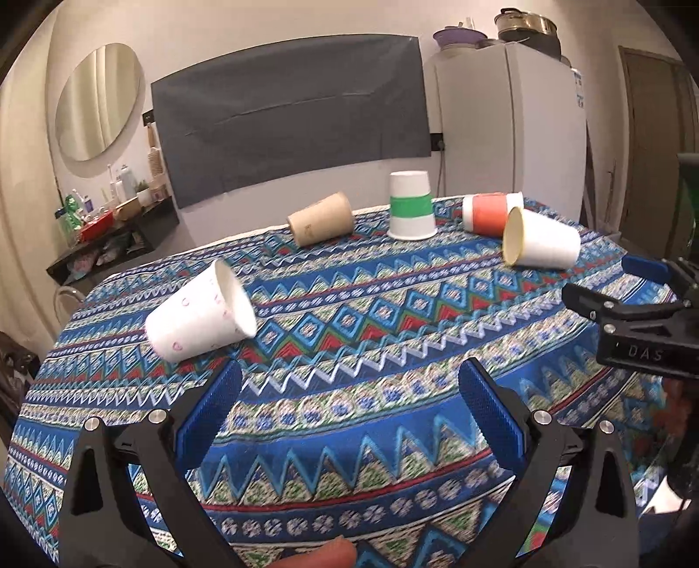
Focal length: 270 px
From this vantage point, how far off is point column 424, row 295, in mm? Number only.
267
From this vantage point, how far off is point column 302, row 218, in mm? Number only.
372
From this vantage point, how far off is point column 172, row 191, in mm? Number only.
937
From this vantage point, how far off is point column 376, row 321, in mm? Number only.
243
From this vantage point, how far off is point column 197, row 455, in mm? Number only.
63
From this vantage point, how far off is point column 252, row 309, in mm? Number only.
278
